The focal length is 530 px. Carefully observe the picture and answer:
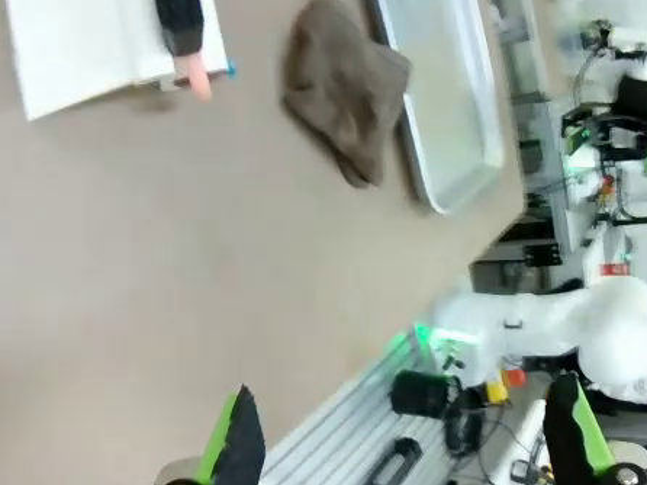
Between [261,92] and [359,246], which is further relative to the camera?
[359,246]

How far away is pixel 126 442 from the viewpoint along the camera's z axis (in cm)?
35.9

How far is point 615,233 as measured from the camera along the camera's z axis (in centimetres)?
222.0

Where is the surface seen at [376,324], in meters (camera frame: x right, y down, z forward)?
(0.061, 0.095, 0.604)

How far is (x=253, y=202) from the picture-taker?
0.47m

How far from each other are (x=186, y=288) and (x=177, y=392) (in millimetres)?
84

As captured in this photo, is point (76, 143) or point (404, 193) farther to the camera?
point (404, 193)

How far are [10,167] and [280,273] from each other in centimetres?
26.2

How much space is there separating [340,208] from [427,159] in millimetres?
199

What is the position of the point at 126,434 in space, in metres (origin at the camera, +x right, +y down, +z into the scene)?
(-0.149, 0.144, 0.361)

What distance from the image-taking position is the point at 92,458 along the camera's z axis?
33.6 cm

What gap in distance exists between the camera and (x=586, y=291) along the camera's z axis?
86.5 centimetres

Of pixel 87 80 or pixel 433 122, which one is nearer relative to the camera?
pixel 87 80

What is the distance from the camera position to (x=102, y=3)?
0.29 metres

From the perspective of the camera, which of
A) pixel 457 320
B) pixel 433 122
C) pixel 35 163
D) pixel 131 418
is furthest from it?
pixel 457 320

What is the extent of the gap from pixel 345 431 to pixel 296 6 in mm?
597

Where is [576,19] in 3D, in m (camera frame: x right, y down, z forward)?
(1.021, -0.907, 1.840)

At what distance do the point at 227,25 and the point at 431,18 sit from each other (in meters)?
0.40

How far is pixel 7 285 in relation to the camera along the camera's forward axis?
30.0cm

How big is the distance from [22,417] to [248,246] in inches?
9.42

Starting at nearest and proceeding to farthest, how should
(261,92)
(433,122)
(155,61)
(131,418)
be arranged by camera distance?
(155,61) → (131,418) → (261,92) → (433,122)

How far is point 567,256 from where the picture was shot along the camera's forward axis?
6.176 feet

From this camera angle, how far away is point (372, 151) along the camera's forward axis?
1.866ft
